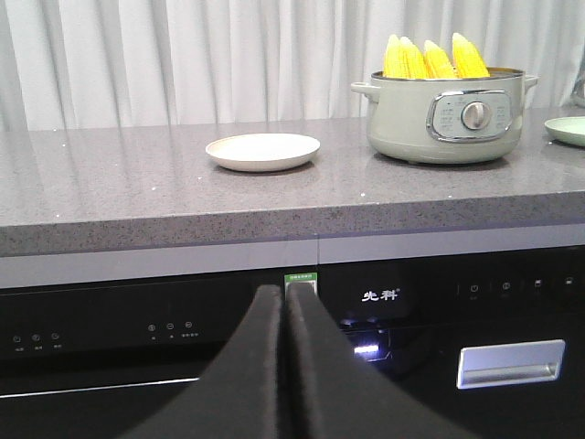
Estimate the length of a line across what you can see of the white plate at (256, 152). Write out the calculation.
Real span ≈ 18.9 cm
Endpoints: (207, 152), (315, 152)
Span in pixels = 315 - 207 = 108 px
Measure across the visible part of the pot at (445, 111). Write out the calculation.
Real span ≈ 12.3 cm
Endpoints: (444, 80), (447, 163)
Span in pixels = √((447 - 444)² + (163 - 80)²) = 83 px
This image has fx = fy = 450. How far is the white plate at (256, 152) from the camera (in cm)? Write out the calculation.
Depth = focal length · real span / span in pixels = 450 · 18.9 / 108 = 78.8 cm
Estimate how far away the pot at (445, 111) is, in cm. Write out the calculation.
Depth = focal length · real span / span in pixels = 450 · 12.3 / 83 = 66.7 cm
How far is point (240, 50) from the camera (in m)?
1.116
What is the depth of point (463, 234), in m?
0.619
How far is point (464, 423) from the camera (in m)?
0.742
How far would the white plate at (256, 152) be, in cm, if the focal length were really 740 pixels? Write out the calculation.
Depth = focal length · real span / span in pixels = 740 · 18.9 / 108 = 129.5 cm
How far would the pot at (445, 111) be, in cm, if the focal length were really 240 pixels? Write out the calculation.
Depth = focal length · real span / span in pixels = 240 · 12.3 / 83 = 35.6 cm
